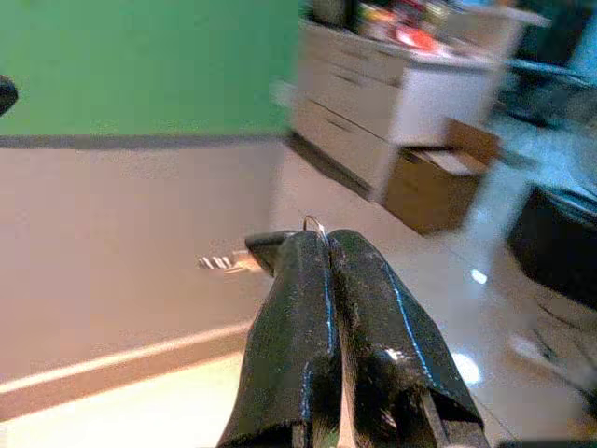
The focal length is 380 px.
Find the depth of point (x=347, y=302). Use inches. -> about 2.7in
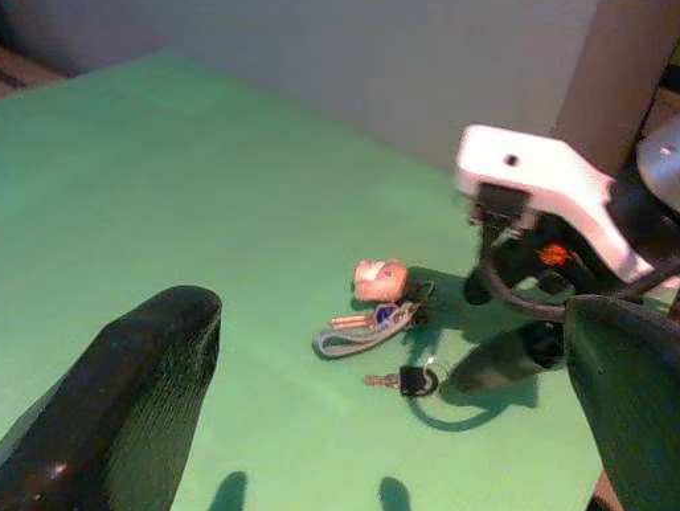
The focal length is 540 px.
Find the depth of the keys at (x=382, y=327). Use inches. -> about 13.3in
